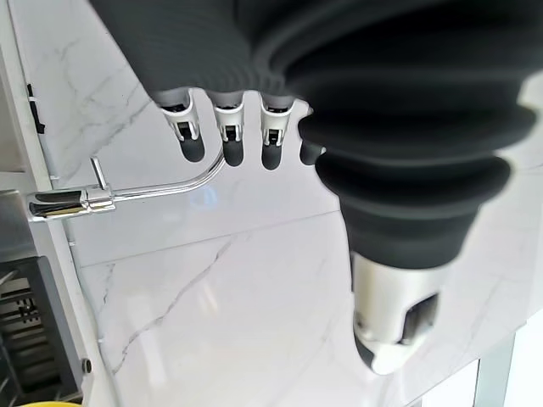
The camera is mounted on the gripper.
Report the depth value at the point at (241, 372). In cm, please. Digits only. 68.2
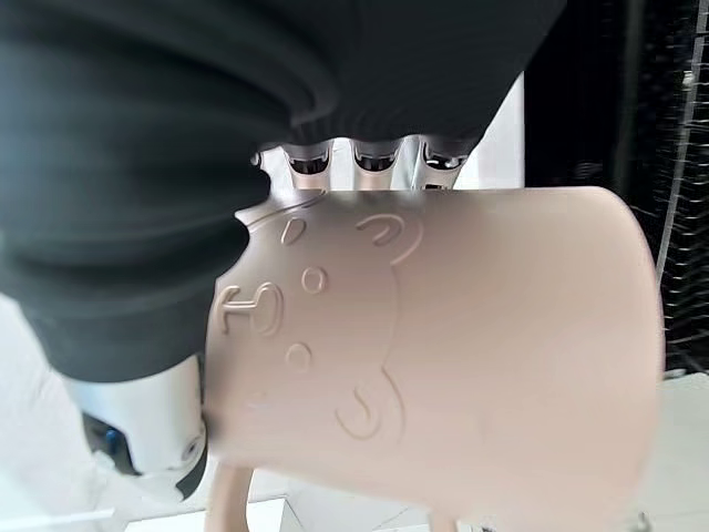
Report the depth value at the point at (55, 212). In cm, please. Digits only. 4.8
